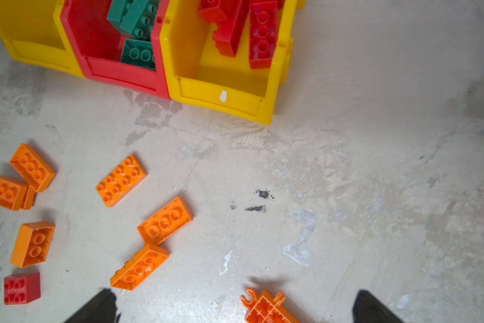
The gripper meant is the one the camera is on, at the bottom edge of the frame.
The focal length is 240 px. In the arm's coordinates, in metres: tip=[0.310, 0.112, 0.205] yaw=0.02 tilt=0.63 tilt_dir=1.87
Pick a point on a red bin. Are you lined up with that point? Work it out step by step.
Red bin: pixel (118, 71)
Where the gripper would land, going straight down: (265, 243)
Gap right in the picture ~ -0.165 m
Gap up in the picture ~ 0.187 m
Picture right, in the arm's axes = (cos(yaw), sin(yaw)) = (cos(0.02), sin(0.02)) = (1.000, 0.020)
Picture up, in the arm's axes = (-sin(yaw), cos(yaw)) = (-0.020, 1.000)
Move = gap right * picture right + gap up * picture up = -0.165 * (1.000, 0.020) + 0.187 * (-0.020, 1.000) = (-0.169, 0.184) m
New position = tip + move = (0.310, 0.112) + (-0.169, 0.184) = (0.141, 0.296) m
Length of the move = sqrt((-0.169)**2 + 0.184**2) = 0.250 m
Lined up (within 0.02 m)? 0.250 >= 0.02, so no
